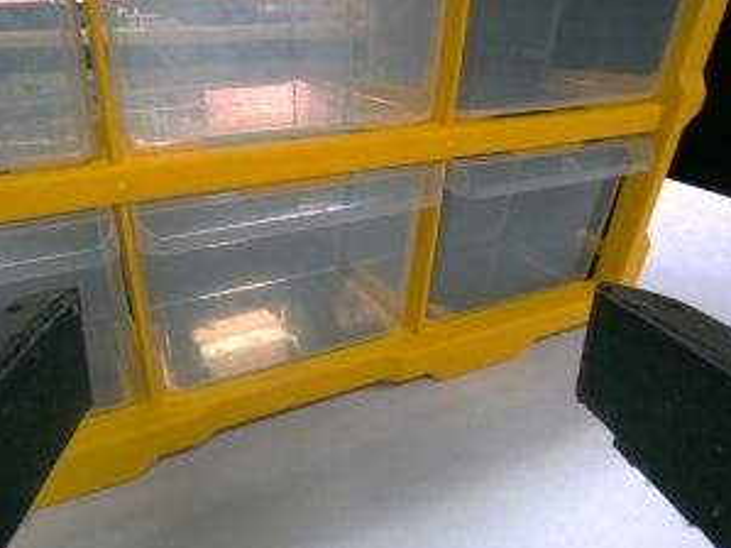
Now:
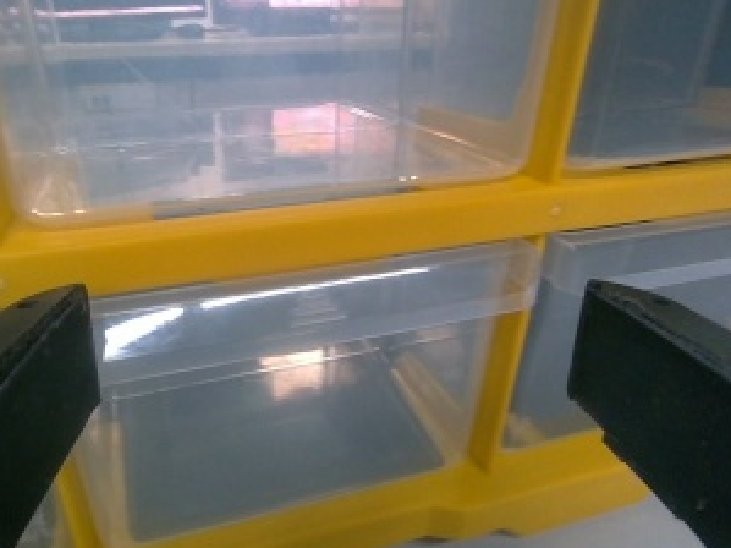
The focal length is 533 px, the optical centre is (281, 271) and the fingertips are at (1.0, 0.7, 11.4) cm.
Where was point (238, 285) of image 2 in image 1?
[257, 189]
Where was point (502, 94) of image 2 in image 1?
[414, 69]
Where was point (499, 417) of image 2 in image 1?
[424, 295]
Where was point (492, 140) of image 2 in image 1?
[409, 101]
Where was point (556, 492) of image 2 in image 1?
[465, 343]
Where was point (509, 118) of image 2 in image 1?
[420, 86]
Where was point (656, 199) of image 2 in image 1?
[513, 137]
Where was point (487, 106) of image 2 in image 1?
[405, 78]
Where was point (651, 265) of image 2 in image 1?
[511, 179]
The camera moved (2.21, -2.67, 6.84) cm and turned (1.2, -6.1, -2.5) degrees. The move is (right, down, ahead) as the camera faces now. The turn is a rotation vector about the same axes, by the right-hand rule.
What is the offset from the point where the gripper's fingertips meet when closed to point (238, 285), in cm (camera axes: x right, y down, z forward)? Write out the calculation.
Same point in image 1: (257, 189)
Lens distortion: small
With the camera's turn undone = (257, 189) rotated by (-1.2, 6.1, 2.5) degrees = (317, 201)
Shift in y = 201 - 285 = -84 px
Pixels from centre = 201 - 271 = -70 px
Depth = (focal length * move down - pixels from centre * move ahead) / shift = (533 * (-2.67) - (-70) * 6.84) / (-84) = (-1423.11 - (-478.8)) / (-84) = -944.31 / (-84) = 11.2 cm
Right of the camera = (x - centre x) * depth / focal length = (238 - 281) * 11.2 / 533 = -0.9 cm
Down from the camera = (y - centre y) * depth / focal length = (285 - 271) * 11.2 / 533 = 0.3 cm
From the fingertips = (right, down, depth) - fingertips = (-0.9, 0.3, 11.2) - (1.0, 0.7, 11.4) = (-1.9, -0.4, -0.2) cm
Between the fingers? yes
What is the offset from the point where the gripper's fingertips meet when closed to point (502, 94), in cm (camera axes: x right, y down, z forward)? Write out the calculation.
Same point in image 1: (414, 69)
Lens distortion: small
With the camera's turn undone = (414, 69) rotated by (-1.2, 6.1, 2.5) degrees = (484, 82)
Shift in x = 484 - 502 = -18 px
Pixels from centre = 484 - 281 = 203 px
Depth = (focal length * move right - pixels from centre * move ahead) / shift = (533 * 2.21 - 203 * 6.84) / (-18) = (1177.93 - 1388.52) / (-18) = -210.59 / (-18) = 11.7 cm
Right of the camera = (x - centre x) * depth / focal length = (502 - 281) * 11.7 / 533 = 4.9 cm
Down from the camera = (y - centre y) * depth / focal length = (94 - 271) * 11.7 / 533 = -3.9 cm
From the fingertips = (right, down, depth) - fingertips = (4.9, -3.9, 11.7) - (1.0, 0.7, 11.4) = (3.9, -4.6, 0.3) cm
Between the fingers? no
